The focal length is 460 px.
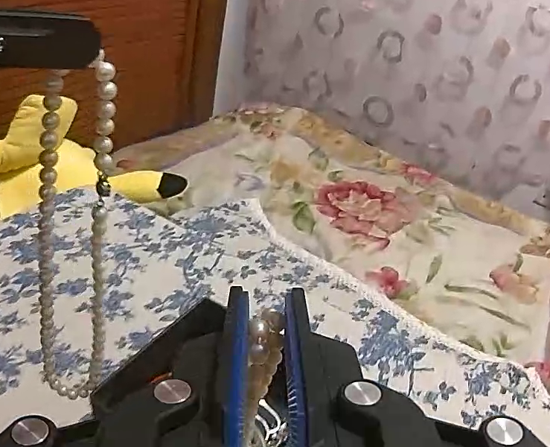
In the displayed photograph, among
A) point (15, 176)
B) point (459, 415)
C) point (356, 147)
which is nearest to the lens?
point (459, 415)

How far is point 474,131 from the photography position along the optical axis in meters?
1.94

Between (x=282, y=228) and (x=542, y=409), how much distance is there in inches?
29.56

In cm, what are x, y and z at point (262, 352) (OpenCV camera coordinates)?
(-0.3, 3.6, 12.5)

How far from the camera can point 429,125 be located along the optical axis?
2035mm

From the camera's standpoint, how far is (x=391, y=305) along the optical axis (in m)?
0.87

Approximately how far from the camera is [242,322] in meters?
0.11

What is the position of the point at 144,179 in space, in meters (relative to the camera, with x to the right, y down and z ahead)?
(-0.239, -0.078, 0.813)

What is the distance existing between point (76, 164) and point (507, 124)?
71.20 inches

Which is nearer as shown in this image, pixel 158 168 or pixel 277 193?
pixel 158 168

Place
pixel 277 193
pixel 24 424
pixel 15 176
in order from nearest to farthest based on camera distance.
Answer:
pixel 24 424 < pixel 15 176 < pixel 277 193

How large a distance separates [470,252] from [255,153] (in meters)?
0.65

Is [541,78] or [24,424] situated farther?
[541,78]

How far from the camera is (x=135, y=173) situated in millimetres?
816

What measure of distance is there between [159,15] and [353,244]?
2.690 feet

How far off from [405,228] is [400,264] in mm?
163

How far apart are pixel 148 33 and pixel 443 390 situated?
1.16 meters

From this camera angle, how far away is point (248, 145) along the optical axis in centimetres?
132.0

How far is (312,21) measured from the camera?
2.08 meters

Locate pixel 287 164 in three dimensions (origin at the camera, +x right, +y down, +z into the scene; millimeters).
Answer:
(36, -169, 1311)

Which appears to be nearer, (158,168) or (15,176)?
(15,176)

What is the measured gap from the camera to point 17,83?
2.815ft

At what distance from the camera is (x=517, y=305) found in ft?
3.07
